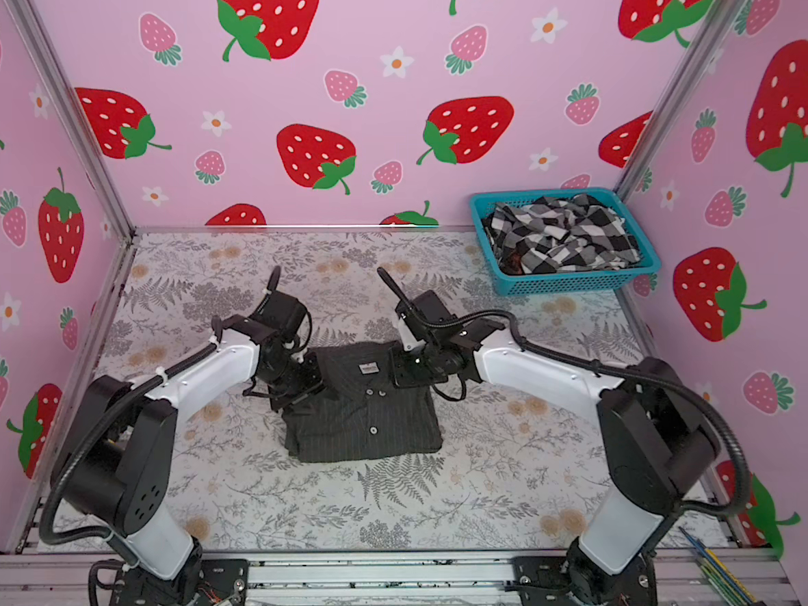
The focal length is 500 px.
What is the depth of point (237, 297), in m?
1.112
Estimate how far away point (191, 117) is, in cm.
104.2
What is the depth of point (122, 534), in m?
0.451
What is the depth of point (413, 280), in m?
1.138
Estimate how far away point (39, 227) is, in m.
0.924
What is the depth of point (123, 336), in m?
1.044
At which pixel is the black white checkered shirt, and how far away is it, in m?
(531, 236), 1.079 m
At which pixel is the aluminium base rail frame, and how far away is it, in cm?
(29, 604), 74.0 cm
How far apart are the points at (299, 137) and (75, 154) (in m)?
0.472
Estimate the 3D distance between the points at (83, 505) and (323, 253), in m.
0.804
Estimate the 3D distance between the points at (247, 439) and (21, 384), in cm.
38.9
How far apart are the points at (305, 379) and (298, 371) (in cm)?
1.6
